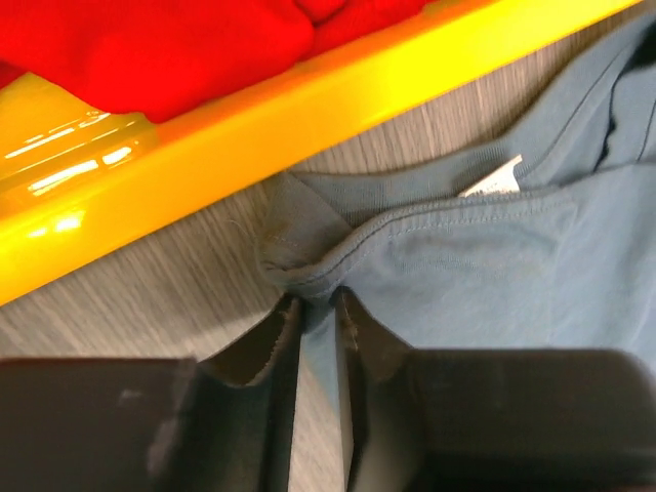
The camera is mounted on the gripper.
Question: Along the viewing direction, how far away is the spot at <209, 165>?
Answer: The camera is 66 millimetres from the spot at <209, 165>.

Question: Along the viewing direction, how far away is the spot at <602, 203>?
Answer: The camera is 184 millimetres from the spot at <602, 203>.

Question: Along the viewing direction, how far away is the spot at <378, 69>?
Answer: The camera is 72 millimetres from the spot at <378, 69>.

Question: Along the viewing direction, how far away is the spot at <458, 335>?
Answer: The camera is 186 millimetres from the spot at <458, 335>.

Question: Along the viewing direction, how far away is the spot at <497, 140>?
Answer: The camera is 154 millimetres from the spot at <497, 140>.

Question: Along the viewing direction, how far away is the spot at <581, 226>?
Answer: The camera is 185 millimetres from the spot at <581, 226>.

